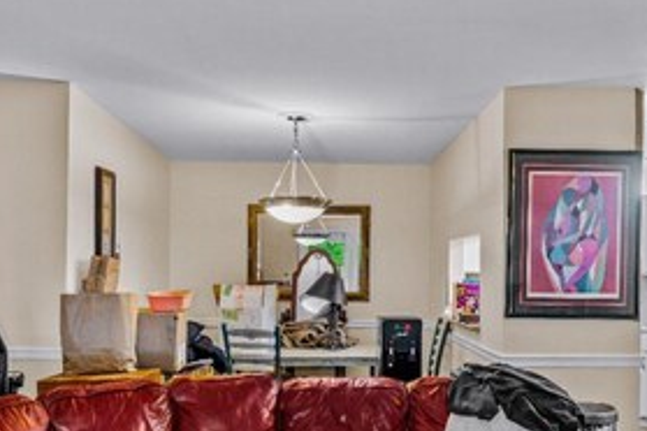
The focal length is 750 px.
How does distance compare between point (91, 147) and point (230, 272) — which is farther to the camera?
point (230, 272)

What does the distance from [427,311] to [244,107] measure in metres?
3.33

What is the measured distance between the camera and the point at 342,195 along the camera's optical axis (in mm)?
7724

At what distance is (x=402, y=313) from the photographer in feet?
25.0

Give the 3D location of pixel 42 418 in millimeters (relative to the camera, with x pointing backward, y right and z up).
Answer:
(-2853, -1072, -782)

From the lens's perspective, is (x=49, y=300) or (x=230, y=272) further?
(x=230, y=272)

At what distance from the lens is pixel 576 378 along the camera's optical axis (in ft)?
14.7

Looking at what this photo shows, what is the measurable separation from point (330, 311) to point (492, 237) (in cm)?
246

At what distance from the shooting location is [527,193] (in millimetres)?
4562

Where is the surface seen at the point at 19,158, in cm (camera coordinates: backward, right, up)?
(-453, -179, 32)

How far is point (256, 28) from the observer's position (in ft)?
12.0

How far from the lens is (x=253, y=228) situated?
7663 mm

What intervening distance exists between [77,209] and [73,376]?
1.19m

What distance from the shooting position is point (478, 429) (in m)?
3.08

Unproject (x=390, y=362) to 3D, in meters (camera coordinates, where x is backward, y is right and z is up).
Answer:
(-5.80, 0.53, -1.16)

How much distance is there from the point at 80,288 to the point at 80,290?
25 millimetres

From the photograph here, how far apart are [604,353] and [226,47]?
9.37 feet

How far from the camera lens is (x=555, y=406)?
124 inches

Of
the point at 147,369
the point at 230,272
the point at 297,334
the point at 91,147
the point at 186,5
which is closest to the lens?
the point at 186,5

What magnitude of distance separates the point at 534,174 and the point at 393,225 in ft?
10.7

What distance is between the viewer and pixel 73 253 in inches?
179

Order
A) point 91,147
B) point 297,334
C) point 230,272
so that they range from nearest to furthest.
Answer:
point 91,147
point 297,334
point 230,272

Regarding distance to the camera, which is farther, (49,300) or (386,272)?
(386,272)
